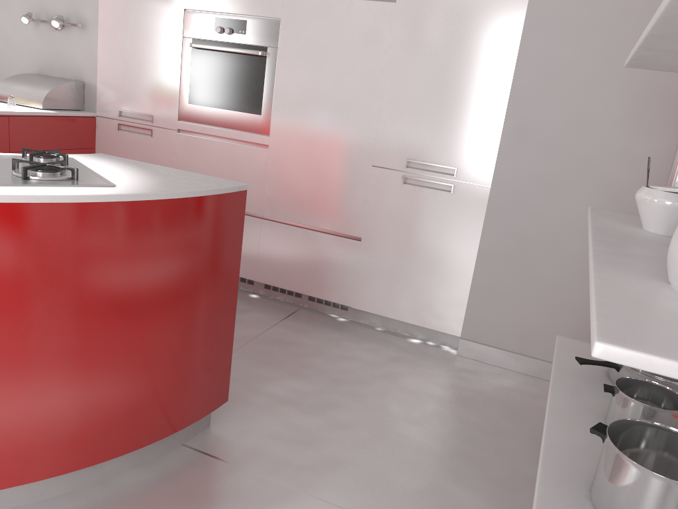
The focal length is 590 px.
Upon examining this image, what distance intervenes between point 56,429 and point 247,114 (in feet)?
6.71

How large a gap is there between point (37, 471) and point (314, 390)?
1124mm

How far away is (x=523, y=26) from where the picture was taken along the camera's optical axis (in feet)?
8.48

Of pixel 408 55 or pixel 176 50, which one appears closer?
pixel 408 55

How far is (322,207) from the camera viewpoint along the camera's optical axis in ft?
10.3

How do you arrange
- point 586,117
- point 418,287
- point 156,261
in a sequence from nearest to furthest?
point 156,261 < point 586,117 < point 418,287

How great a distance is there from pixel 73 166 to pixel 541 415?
2045 millimetres

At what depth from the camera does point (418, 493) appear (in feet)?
6.20

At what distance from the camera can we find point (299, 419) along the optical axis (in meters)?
2.21

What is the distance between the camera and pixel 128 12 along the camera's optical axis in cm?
334

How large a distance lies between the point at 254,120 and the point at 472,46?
120 cm

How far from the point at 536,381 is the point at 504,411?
1.34 feet

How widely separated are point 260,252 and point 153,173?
4.96 feet

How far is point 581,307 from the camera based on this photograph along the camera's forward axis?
2.73 m

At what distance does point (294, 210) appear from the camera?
3.19m

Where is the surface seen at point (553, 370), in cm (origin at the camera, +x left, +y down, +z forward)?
(-71, 38, 194)

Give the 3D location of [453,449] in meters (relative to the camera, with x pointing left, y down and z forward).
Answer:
(-0.42, 0.72, 2.16)

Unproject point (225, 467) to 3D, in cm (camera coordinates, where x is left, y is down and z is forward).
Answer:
(37, 68, 189)

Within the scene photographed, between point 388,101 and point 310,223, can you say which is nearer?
point 388,101

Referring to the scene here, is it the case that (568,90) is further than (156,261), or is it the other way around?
(568,90)

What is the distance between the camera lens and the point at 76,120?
3449mm

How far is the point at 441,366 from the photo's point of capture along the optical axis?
2825 millimetres

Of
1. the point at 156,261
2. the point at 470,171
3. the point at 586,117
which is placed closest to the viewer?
the point at 156,261
